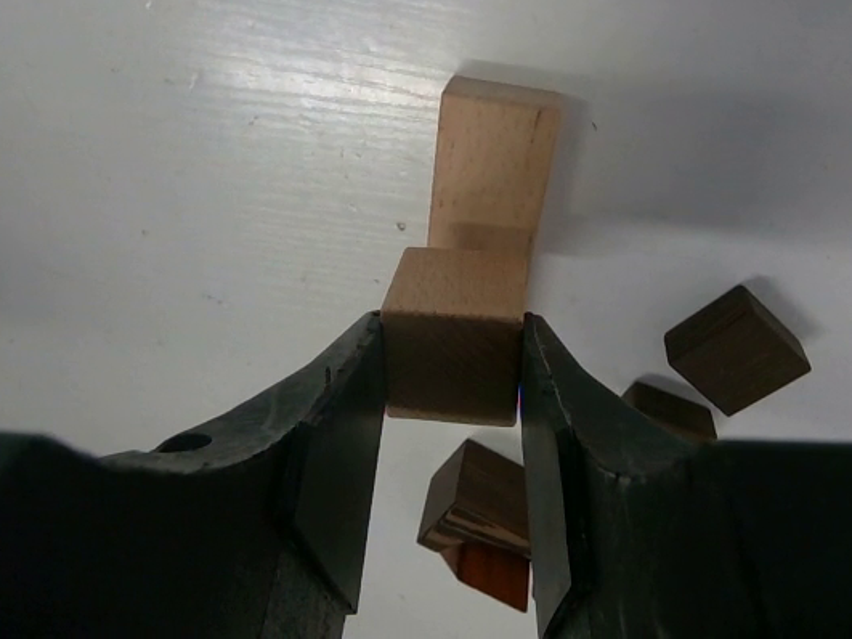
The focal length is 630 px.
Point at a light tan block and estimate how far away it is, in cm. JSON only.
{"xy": [456, 337], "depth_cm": 13.6}
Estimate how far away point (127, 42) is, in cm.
17.4
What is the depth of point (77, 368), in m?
0.25
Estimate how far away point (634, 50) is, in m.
0.16
